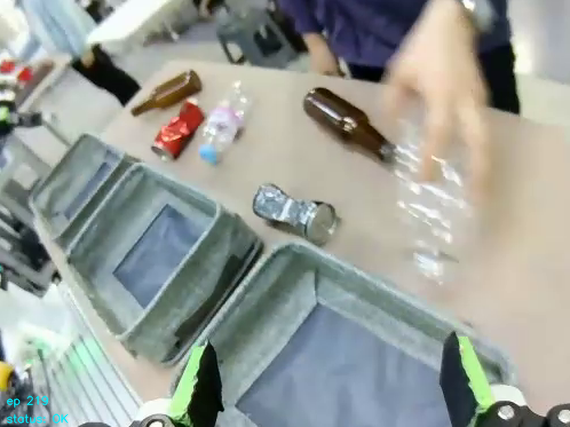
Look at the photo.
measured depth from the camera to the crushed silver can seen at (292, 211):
511mm
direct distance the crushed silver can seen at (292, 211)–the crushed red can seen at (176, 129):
365mm
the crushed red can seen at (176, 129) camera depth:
763mm
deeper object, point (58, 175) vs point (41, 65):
Point (41, 65)
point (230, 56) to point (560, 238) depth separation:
2079mm
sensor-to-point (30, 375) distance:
802mm
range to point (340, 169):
570mm
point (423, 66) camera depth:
349mm
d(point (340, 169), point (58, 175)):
686mm
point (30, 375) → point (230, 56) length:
2155mm
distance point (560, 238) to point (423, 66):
228mm
